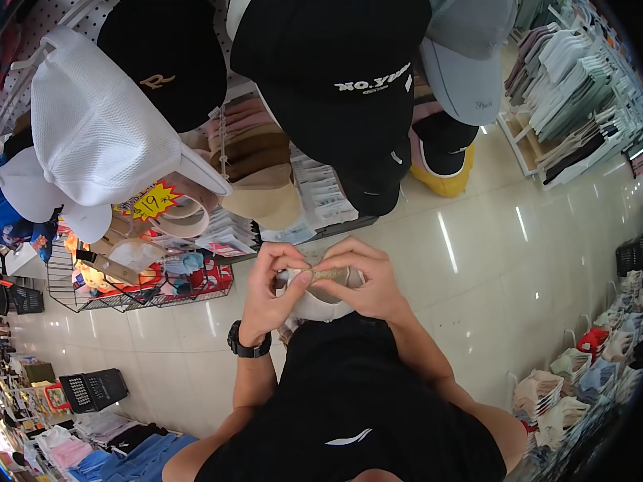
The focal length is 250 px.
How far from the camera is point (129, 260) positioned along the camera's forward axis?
527 mm

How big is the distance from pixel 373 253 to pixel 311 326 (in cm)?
34.8

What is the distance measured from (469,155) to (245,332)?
1379 mm

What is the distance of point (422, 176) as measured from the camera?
127.2cm

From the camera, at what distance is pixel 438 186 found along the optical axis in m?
1.333

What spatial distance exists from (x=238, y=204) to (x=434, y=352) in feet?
1.515

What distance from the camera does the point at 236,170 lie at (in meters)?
0.416

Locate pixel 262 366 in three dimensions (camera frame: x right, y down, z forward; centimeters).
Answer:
(-9.5, 21.4, 37.2)

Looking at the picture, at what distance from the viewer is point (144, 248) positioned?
55.0 centimetres

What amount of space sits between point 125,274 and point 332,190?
67.2 centimetres

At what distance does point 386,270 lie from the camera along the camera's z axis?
0.322m

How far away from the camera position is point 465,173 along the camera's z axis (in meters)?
1.279

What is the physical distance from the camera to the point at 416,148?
1.774 ft

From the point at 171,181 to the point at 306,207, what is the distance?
1.772 feet

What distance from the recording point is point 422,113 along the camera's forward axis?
0.451m

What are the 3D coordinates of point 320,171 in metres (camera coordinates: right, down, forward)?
(-0.002, -0.225, 0.780)

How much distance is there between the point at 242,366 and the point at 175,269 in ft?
2.086

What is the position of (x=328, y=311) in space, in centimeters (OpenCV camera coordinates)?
(1.2, 10.6, 36.2)
